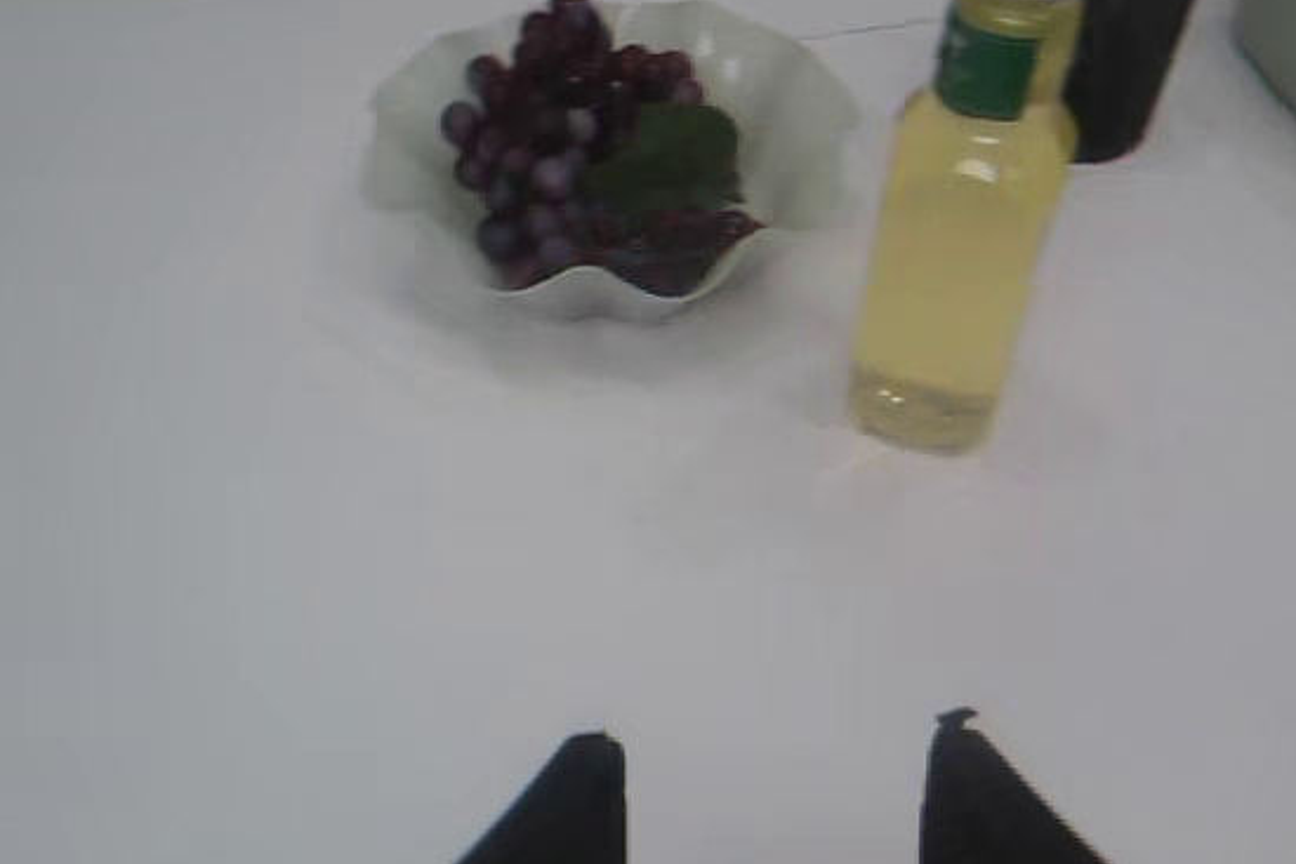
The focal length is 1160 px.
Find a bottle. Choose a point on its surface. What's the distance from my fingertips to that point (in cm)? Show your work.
Where the fingertips would meet: pixel (776, 816), depth ≈ 12.0 cm
Bottle: pixel (957, 264), depth ≈ 39.7 cm
Ahead = object depth - fingertip depth = 39.7 - 12.0 = 27.7 cm
Right of the fingertips ≈ 6.7 cm
Down from the fingertips ≈ -11.6 cm
Distance = √(ahead² + right² + down²) = √(27.7² + 6.7² + (-11.6)²) = 30.8 cm
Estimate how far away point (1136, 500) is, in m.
0.453
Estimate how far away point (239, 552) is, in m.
0.429
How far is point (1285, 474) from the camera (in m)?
0.462
